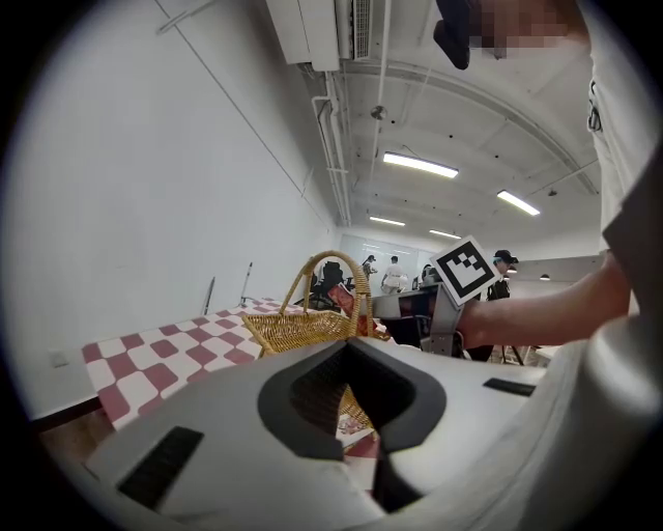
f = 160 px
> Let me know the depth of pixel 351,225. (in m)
5.31 m
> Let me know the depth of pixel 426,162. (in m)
1.89 m
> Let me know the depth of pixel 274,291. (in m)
2.24 m
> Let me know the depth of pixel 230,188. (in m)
1.07 m
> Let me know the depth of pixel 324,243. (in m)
4.51 m
